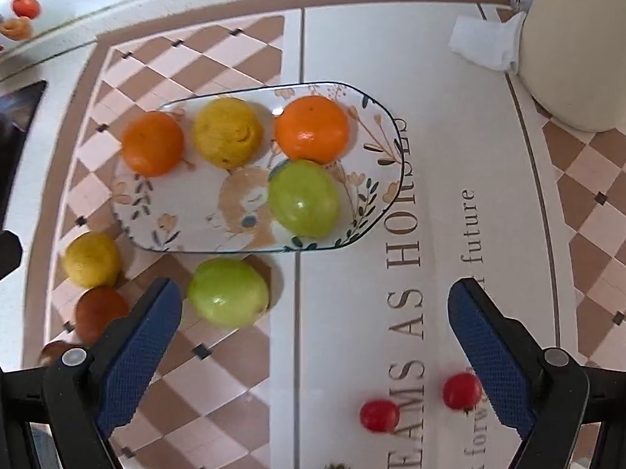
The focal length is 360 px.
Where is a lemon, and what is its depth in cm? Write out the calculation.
Location: (226, 131)
Edges: (210, 102), (242, 164)
Size in the image = √((242 − 210)² + (164 − 102)²) = 70 px
Actual size ≈ 6.0 cm
Distance = focal length × actual size / size in the image = 360 × 6.0 / 70 = 30.9 cm
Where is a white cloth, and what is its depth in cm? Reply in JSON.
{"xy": [489, 44], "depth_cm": 35.1}
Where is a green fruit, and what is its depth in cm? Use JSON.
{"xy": [226, 292], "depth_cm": 24.9}
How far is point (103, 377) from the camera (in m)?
0.064
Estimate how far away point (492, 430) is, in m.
0.220
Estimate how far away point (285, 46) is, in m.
0.398
